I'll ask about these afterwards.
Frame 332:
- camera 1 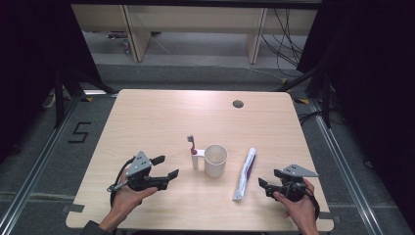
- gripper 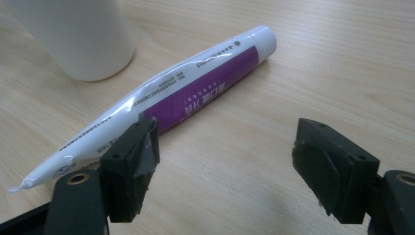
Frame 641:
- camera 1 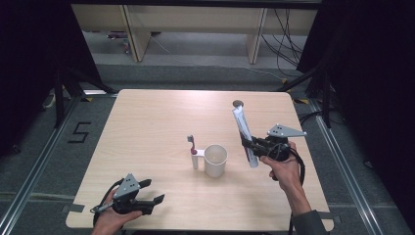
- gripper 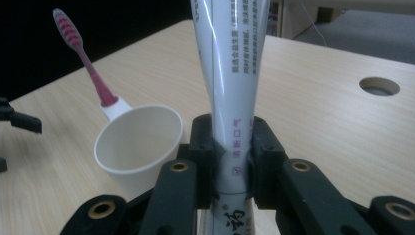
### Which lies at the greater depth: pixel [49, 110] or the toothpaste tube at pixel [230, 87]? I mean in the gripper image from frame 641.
pixel [49, 110]

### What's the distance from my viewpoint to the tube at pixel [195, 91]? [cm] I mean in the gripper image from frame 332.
15.5

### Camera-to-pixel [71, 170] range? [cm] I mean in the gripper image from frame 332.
12.6

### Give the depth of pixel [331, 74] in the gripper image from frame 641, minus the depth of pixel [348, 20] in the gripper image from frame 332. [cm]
14.4

